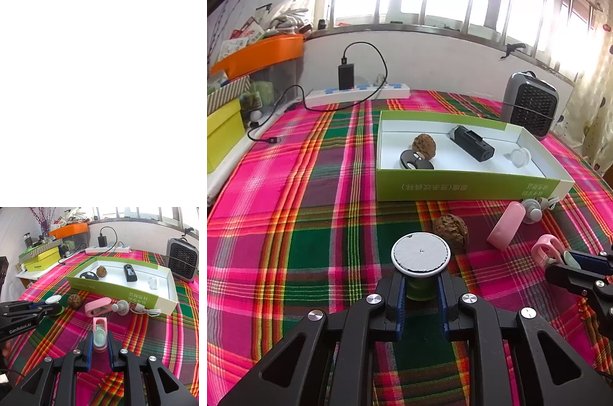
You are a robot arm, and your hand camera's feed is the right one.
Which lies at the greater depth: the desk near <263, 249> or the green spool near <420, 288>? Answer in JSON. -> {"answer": "desk"}
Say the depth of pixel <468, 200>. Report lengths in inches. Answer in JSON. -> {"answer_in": 7.2}
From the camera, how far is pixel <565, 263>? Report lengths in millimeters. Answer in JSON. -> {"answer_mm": 108}
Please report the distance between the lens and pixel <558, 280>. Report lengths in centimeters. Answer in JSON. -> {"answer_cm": 10.5}
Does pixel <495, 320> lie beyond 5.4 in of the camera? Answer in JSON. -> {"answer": false}
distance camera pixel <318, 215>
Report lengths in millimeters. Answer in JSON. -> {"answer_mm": 158}
